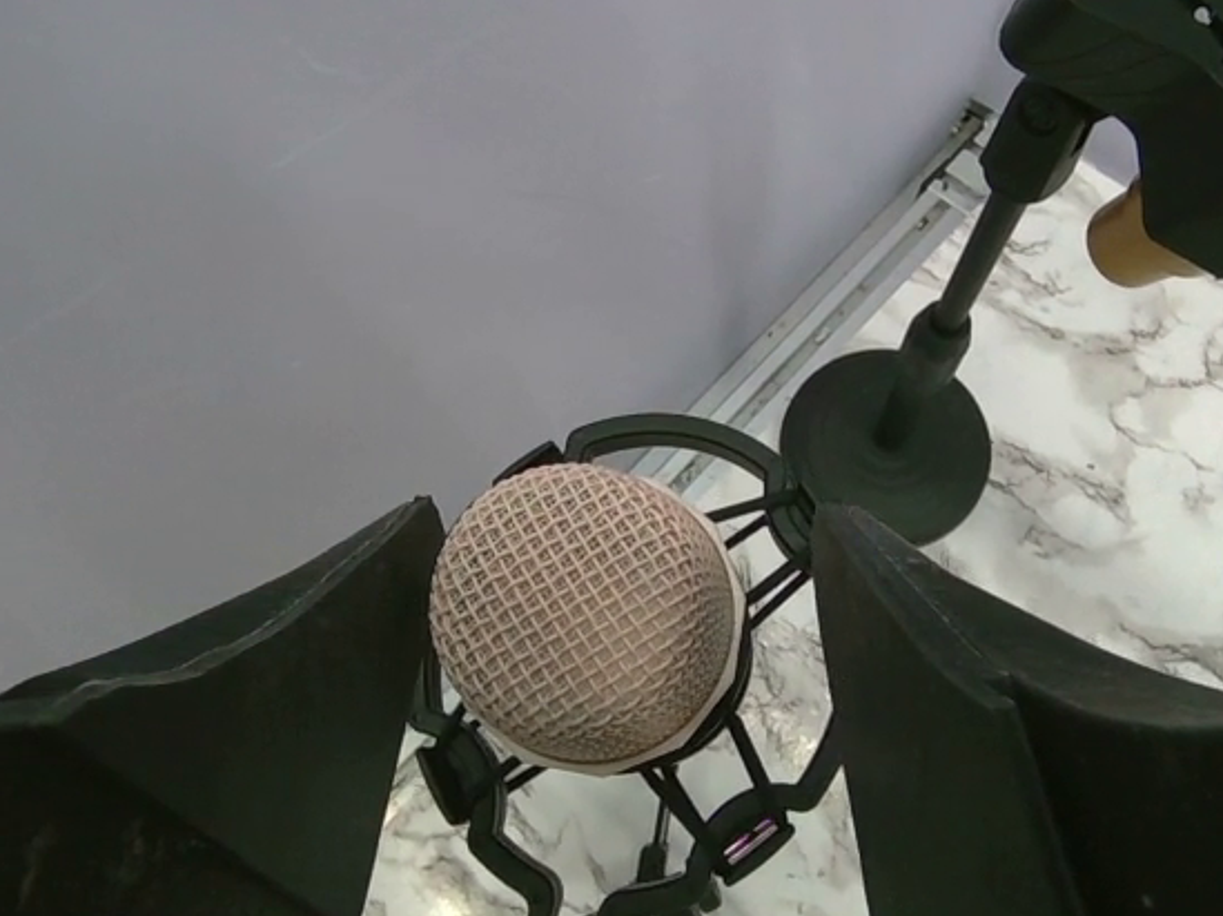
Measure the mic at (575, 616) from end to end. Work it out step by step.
Physical size ≈ 4.7 cm
Edge pixels: (432, 581), (739, 657)
Size in the image = √((739 - 432)² + (657 - 581)²) = 316 px
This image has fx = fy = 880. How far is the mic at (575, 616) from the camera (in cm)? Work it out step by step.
Depth = focal length × physical size / size in the image = 880 × 4.7 / 316 = 13.1 cm
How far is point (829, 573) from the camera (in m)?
0.136
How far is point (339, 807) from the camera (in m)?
0.099
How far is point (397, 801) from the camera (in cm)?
42.7
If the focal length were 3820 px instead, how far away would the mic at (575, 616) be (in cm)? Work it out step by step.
Depth = focal length × physical size / size in the image = 3820 × 4.7 / 316 = 56.8 cm
